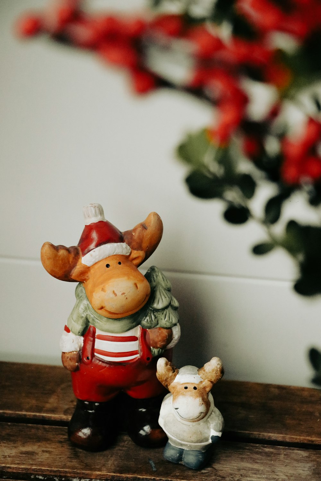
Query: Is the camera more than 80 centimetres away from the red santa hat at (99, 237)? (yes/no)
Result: no
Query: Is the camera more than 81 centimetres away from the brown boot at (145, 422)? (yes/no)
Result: no
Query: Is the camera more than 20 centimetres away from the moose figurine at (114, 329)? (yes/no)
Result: yes
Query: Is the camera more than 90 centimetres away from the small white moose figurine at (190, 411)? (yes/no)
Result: no
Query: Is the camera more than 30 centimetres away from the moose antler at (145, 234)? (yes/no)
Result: yes
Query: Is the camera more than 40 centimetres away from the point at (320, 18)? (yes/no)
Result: no
